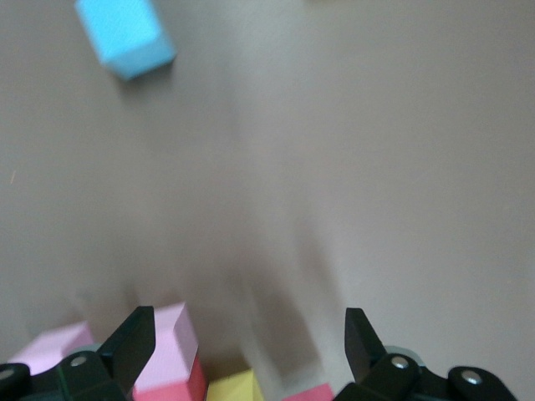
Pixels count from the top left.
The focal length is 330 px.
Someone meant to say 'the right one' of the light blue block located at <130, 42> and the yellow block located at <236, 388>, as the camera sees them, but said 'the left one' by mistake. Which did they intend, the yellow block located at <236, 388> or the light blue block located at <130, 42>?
the yellow block
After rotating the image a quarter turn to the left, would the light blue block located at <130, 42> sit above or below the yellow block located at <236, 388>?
below
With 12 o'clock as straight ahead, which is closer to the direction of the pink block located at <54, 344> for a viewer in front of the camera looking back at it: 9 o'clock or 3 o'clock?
3 o'clock
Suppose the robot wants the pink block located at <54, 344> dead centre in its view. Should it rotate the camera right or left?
left
